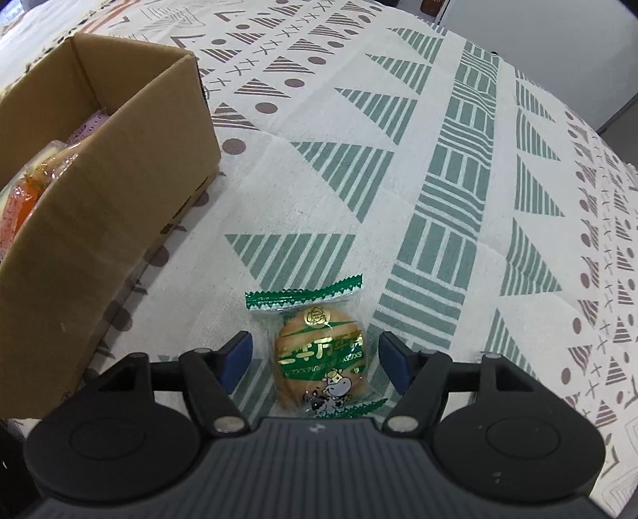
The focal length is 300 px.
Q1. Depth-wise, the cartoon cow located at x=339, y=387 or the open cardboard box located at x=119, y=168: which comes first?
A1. the open cardboard box

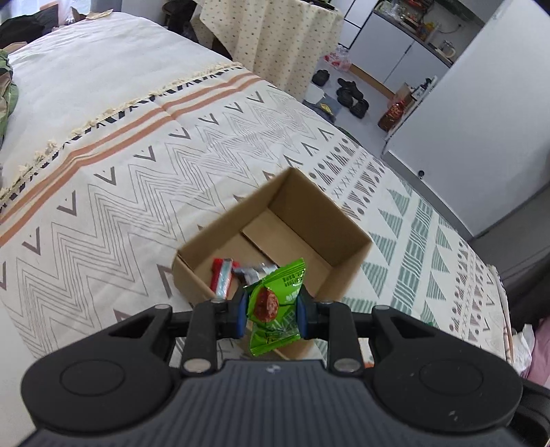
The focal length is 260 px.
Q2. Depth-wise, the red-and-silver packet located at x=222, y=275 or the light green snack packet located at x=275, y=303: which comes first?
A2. the light green snack packet

